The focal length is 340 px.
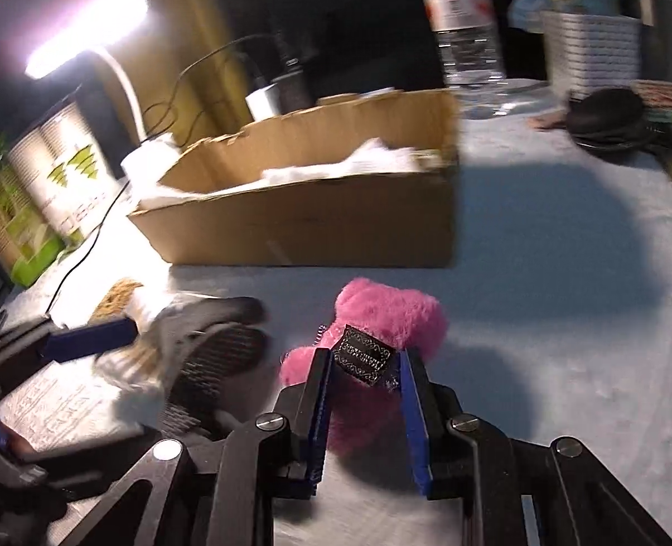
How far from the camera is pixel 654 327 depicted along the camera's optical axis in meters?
0.110

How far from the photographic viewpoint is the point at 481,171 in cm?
24.8

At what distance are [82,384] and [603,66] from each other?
586 mm

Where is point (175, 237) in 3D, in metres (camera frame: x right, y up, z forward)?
(-0.127, 0.027, 0.250)

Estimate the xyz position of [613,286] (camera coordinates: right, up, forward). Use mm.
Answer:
(143, -8, 136)

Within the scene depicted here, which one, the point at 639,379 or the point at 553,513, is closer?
the point at 553,513

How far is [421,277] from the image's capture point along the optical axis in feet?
0.628

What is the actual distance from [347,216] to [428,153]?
3.79 inches

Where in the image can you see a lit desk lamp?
(86,37)

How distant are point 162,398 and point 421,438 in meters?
0.174

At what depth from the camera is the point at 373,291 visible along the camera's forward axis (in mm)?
139

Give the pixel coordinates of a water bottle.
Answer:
(460, 9)

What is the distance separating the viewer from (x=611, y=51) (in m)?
0.216

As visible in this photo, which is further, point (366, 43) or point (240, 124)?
point (366, 43)

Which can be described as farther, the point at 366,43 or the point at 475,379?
the point at 366,43

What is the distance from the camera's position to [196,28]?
1.576ft

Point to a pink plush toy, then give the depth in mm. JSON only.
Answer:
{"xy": [376, 327], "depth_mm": 125}

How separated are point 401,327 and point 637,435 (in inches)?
4.40

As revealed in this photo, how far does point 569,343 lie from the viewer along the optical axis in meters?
0.128

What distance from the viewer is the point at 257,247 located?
8.96 inches
